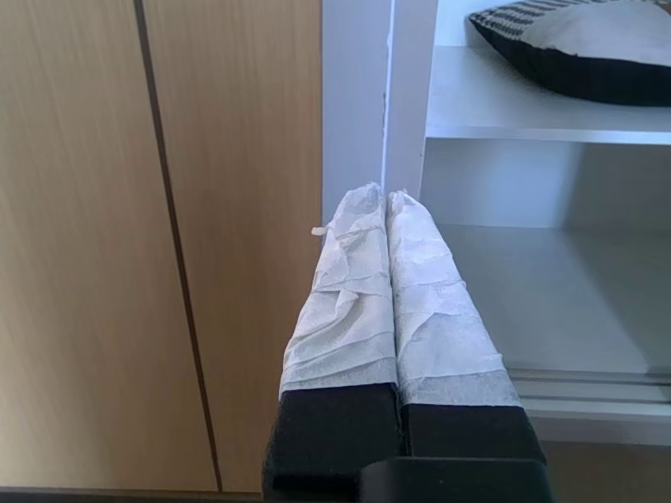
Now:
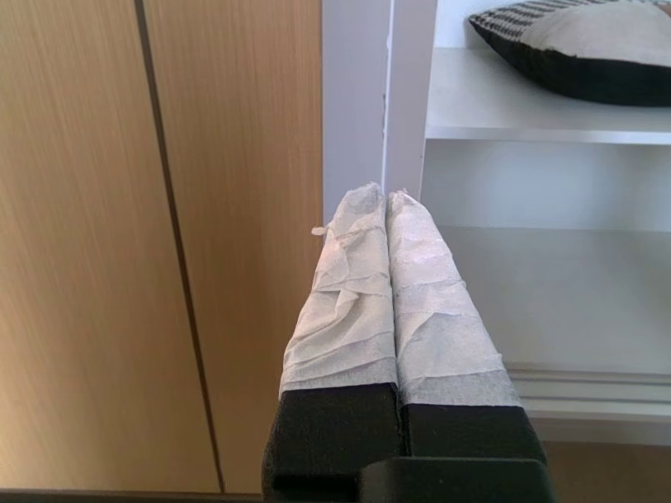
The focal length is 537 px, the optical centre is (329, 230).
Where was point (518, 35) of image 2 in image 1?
[519, 34]
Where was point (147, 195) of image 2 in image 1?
[145, 193]
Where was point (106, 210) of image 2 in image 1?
[104, 208]
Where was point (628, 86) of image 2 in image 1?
[629, 85]
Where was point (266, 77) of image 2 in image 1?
[265, 75]
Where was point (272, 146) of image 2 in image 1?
[272, 144]
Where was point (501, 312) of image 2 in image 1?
[500, 311]
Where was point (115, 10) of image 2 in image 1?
[114, 6]
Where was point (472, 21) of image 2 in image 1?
[473, 19]
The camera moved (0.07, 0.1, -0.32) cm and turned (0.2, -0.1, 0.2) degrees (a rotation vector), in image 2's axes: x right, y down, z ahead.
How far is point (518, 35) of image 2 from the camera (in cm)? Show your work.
In image 1: (519, 34)
Lens distortion: small
Corrected for the turn = (519, 34) rotated by (-0.2, 0.1, -0.2) degrees = (519, 35)
Shift in x = 519 − 518 = 1 px, too small to triangulate
Estimated depth ≈ 88.4 cm
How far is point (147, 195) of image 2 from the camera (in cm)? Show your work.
In image 1: (145, 193)
Lens distortion: small
Corrected for the turn = (145, 193) rotated by (-0.2, 0.1, -0.2) degrees = (146, 196)
Shift in x = 146 − 147 = -1 px, too small to triangulate
Estimated depth ≈ 66.2 cm
